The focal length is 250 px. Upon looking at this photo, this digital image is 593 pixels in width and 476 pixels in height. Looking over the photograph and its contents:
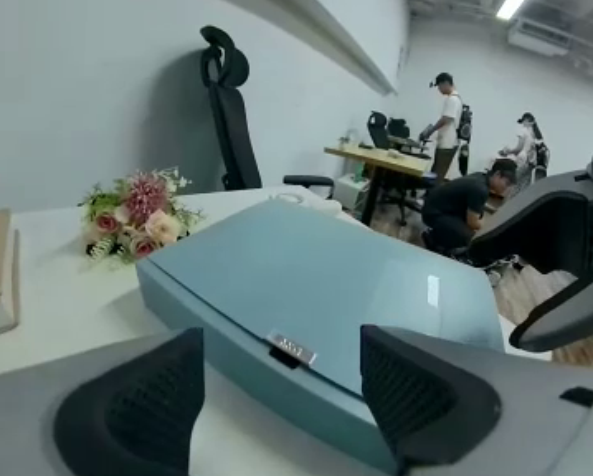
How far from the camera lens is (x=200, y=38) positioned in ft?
2.127

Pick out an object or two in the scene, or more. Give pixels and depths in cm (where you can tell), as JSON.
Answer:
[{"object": "wooden desk", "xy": [385, 161], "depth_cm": 140.3}, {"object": "wall", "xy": [2, 53]}, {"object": "black office chair", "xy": [230, 126]}]

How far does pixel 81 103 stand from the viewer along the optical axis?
1.435ft

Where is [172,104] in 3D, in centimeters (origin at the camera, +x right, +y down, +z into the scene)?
(-40.9, -43.4, 68.8)

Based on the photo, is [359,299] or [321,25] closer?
[359,299]

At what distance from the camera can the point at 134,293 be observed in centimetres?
24.8

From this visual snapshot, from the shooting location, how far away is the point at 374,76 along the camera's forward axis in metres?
2.792

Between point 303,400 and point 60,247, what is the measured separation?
0.377 meters

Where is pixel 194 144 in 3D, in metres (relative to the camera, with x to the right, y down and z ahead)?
(-0.387, -0.348, 0.845)

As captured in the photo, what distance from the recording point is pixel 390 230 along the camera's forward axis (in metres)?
2.368

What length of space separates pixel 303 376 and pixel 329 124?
2.178 m

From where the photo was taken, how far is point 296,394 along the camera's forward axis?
150 millimetres

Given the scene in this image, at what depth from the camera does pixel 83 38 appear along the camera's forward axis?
0.355 meters

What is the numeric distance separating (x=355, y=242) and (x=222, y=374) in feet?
0.676

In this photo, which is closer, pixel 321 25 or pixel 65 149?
pixel 65 149

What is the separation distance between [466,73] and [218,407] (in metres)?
5.559

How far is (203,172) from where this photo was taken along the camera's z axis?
3.129ft

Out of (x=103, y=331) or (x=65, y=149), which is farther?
(x=65, y=149)
